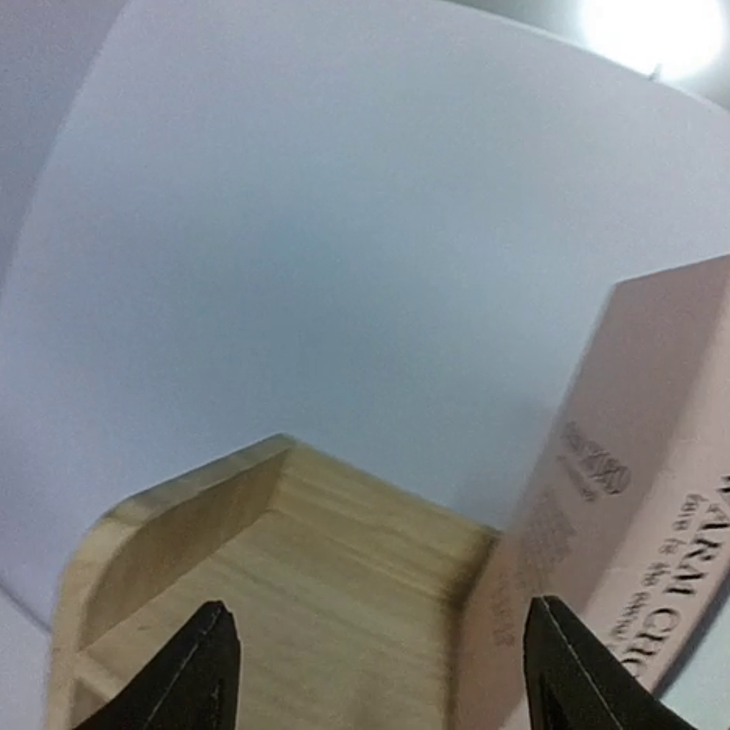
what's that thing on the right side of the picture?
it's a pinkish box with dark printed lettering on it.
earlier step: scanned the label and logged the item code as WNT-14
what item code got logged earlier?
the item code logged was WNT-14.
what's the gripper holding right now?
it doesn't look like it's holding anything, the fingers are open.
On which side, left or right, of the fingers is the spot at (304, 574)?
Left, I think.
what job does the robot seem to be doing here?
maybe putting a box in or taking it out of a wooden tray
